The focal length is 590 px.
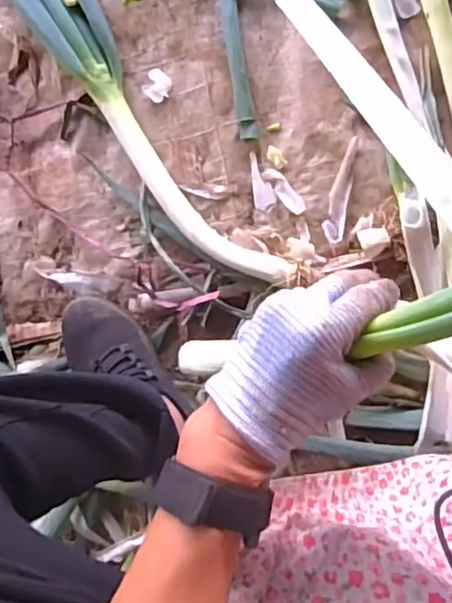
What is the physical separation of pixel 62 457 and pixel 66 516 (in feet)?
0.885

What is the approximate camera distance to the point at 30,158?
755mm

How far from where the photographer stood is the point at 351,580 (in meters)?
0.369

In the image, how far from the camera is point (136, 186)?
0.725 metres

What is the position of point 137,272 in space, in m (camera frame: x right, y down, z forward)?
(-0.106, -0.040, 0.716)

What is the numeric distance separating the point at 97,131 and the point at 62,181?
7.9 centimetres

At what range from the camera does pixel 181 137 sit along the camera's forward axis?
72.0 centimetres

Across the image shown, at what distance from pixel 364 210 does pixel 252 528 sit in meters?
0.452

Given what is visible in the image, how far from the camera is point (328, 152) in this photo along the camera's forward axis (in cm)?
68.9

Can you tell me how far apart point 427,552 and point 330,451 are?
24.3 centimetres

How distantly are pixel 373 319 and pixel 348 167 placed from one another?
1.331 ft

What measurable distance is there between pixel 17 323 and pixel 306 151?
419 millimetres

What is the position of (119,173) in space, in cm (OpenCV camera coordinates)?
(-13.3, -16.4, 73.0)

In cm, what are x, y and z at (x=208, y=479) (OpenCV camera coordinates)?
(-0.8, 8.8, 31.8)

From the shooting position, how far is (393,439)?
0.682m

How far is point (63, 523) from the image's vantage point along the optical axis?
0.713m

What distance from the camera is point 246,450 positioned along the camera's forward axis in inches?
12.76

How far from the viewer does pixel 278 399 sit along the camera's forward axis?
1.041ft
